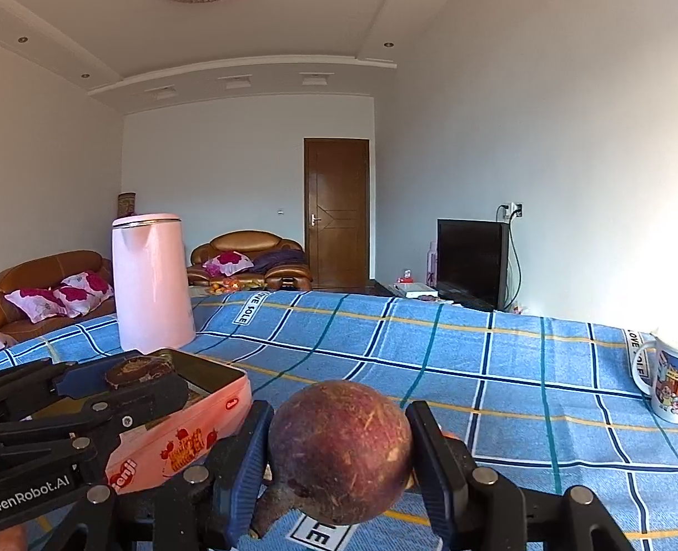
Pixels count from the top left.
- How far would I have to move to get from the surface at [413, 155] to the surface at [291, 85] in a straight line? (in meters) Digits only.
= 2.0
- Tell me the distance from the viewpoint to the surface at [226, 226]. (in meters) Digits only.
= 4.3
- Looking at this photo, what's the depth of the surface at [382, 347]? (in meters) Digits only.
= 0.5
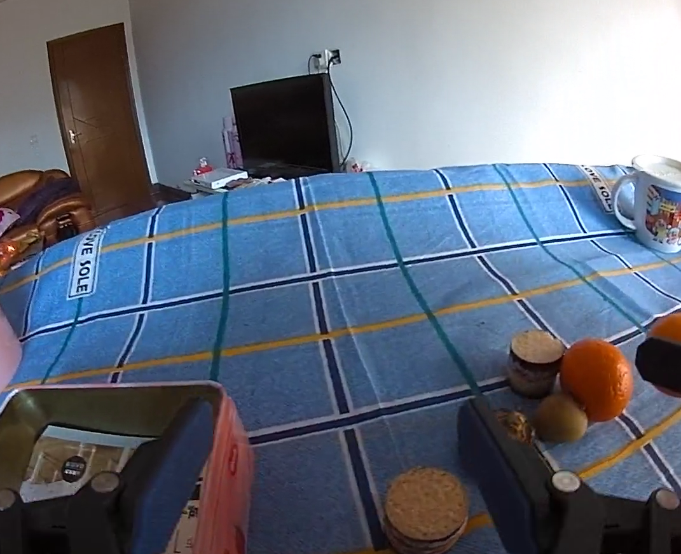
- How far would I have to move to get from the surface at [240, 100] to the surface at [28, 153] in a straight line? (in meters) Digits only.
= 2.7
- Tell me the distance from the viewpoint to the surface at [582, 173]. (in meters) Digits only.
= 0.4
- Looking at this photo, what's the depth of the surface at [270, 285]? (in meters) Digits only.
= 0.3
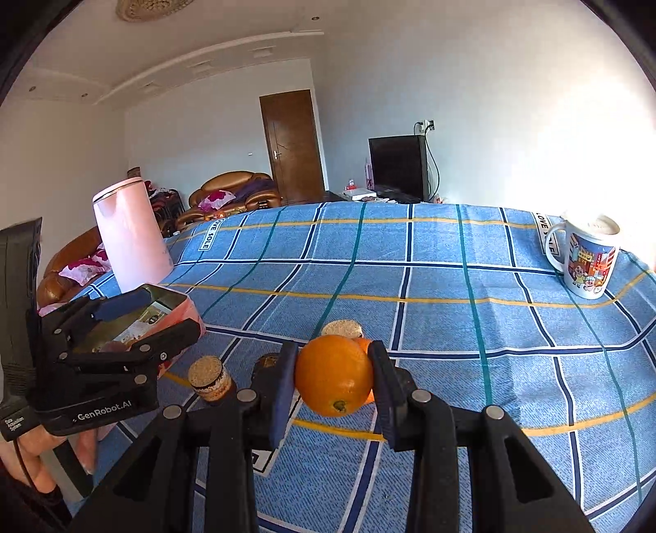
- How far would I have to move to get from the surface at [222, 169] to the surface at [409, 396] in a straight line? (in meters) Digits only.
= 4.4
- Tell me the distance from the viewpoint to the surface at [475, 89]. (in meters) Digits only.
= 0.9
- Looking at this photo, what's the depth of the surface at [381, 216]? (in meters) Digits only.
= 0.4
